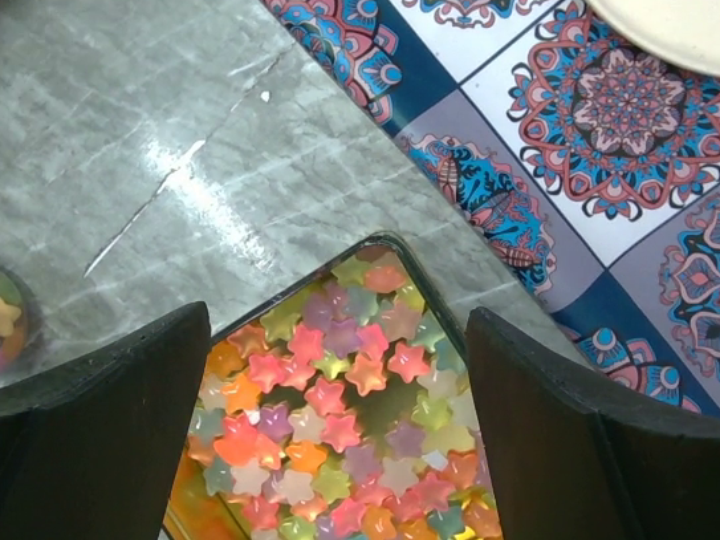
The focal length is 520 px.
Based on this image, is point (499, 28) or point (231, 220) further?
point (231, 220)

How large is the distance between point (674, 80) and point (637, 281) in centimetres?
9.8

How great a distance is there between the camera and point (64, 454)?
0.255ft

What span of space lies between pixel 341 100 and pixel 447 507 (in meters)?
0.222

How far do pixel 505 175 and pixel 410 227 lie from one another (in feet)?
0.178

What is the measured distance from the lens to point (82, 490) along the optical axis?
3.28 inches

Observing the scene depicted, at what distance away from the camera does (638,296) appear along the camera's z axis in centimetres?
25.7

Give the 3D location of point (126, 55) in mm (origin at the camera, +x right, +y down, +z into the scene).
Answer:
(-128, -118, 279)

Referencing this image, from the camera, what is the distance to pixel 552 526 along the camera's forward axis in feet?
0.278

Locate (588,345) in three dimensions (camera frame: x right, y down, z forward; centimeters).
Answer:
(11.0, 3.6, 25.4)

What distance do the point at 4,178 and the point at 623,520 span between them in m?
0.346

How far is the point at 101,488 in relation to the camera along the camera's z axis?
0.293 ft

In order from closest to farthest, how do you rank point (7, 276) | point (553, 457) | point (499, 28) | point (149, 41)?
point (553, 457), point (499, 28), point (149, 41), point (7, 276)

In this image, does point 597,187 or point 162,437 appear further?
point 597,187

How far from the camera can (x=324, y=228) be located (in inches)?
10.96

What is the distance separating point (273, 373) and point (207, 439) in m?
0.056

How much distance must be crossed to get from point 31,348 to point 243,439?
0.469 ft

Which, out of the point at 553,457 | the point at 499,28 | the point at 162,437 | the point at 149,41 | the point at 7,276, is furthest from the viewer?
the point at 7,276

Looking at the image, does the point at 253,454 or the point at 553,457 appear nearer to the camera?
the point at 553,457

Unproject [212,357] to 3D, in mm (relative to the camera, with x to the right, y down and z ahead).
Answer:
(-81, 48, 288)

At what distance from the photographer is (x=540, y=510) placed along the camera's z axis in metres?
0.090

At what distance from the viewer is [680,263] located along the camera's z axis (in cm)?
25.7

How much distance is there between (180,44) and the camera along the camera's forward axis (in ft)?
0.900
